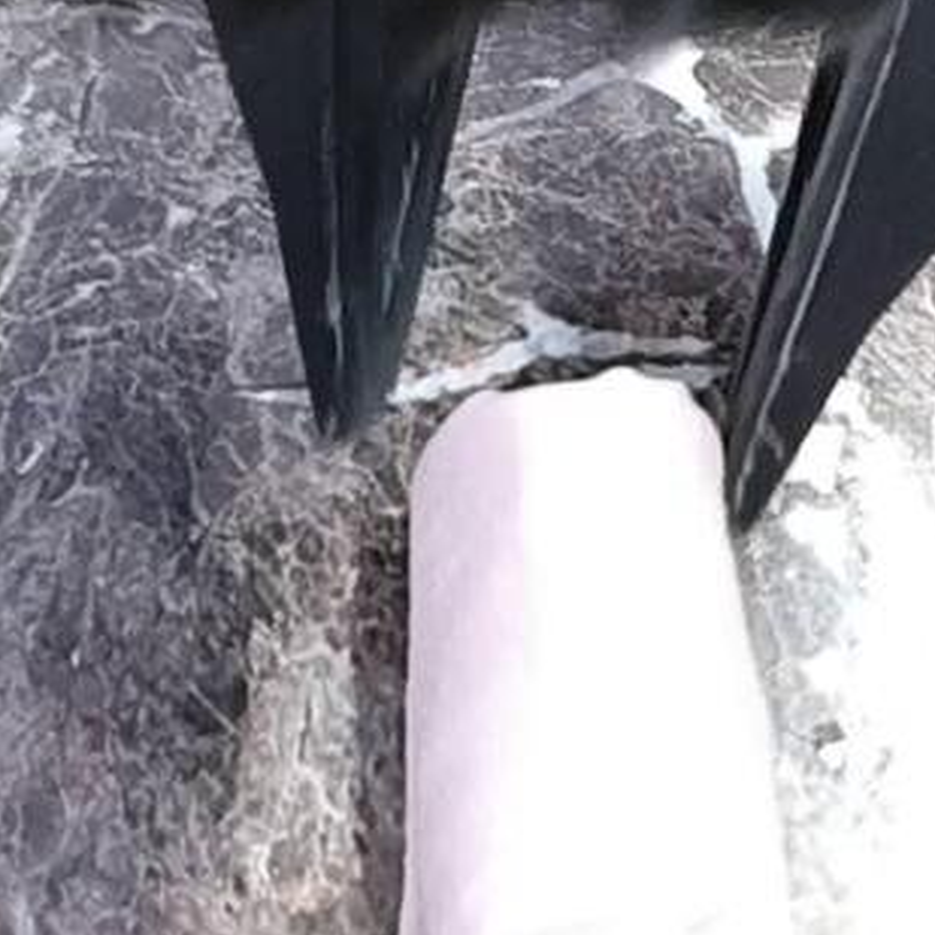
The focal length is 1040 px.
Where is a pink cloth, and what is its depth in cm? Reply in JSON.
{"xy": [597, 885], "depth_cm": 8.9}
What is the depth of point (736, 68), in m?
0.186
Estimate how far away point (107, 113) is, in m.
0.177
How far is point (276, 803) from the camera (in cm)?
12.6
